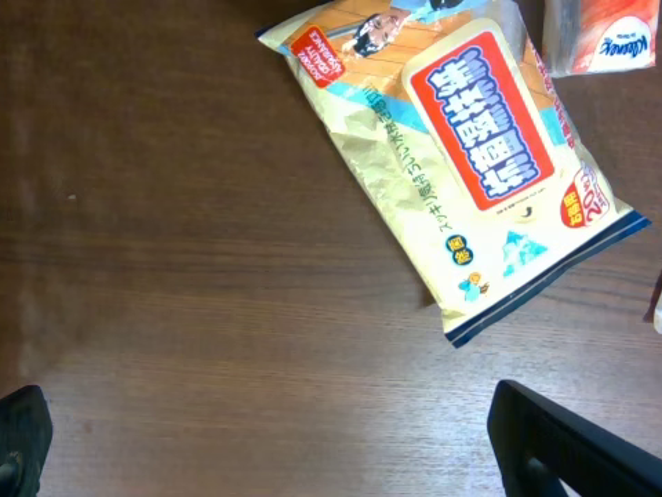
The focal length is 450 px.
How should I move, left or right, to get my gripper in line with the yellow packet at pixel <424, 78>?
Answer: right
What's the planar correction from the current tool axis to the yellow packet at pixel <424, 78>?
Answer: right 7.9cm and up 5.0cm
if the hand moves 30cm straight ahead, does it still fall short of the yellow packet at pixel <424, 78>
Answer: no
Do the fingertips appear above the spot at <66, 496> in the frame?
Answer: yes
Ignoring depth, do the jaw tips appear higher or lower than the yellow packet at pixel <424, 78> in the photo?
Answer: lower
